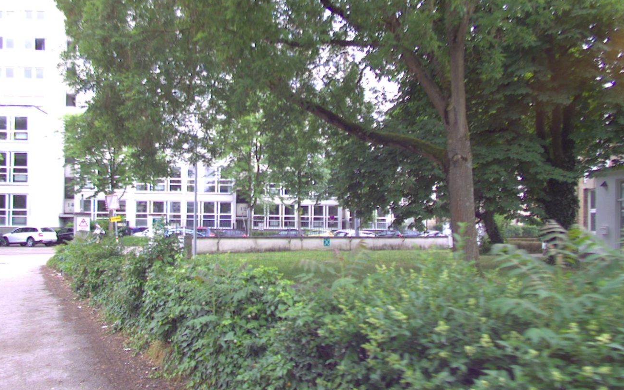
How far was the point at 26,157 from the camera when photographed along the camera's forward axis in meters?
42.8

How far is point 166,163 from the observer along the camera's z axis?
14.5 metres

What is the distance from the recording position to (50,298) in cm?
908

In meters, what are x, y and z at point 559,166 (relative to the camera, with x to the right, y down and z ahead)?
(6.29, -0.69, 13.14)

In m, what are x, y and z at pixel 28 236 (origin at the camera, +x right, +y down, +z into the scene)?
(-20.72, 2.94, 32.78)

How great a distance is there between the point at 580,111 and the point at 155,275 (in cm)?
1564

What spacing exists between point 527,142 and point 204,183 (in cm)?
4542

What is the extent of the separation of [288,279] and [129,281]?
17.2 ft

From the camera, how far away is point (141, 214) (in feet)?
165

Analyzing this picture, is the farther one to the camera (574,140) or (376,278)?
(574,140)

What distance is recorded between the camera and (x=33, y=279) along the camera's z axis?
40.8ft

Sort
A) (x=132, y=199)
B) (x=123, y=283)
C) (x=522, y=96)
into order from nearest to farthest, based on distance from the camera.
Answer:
(x=123, y=283)
(x=522, y=96)
(x=132, y=199)

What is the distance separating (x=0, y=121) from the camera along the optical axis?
41.8m

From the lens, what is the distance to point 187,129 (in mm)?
14716

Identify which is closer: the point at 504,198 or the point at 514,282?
the point at 514,282

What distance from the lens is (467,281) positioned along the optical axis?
934 centimetres

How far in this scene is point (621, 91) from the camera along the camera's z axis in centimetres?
1325

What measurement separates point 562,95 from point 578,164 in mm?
1878

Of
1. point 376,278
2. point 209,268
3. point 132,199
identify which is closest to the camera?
point 209,268

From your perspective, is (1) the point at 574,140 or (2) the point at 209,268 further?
(1) the point at 574,140

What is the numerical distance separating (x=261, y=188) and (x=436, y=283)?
40212 millimetres

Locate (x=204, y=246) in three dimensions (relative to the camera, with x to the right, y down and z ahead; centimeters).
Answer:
(-479, 223, 2070)

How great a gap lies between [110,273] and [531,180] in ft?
36.9
